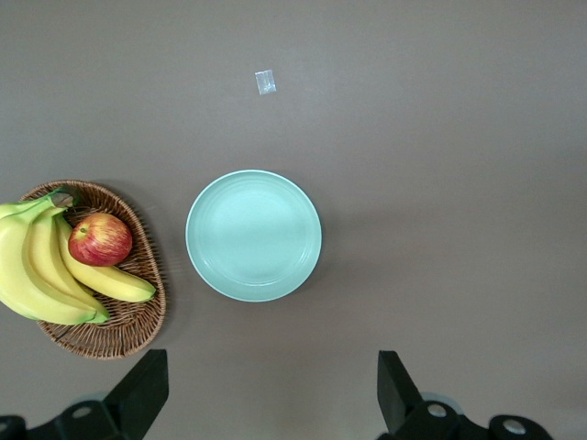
> What direction, left or right, puts the gripper in line with the pale mint plate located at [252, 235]? Use a full sentence.
Horizontally, the pale mint plate is offset from the gripper to the left.
> How far in the gripper's pointing direction does the pale mint plate lie beyond the fingertips? Use a full sentence.
The approach-axis offset between the TCP and the pale mint plate is 0.38 m.
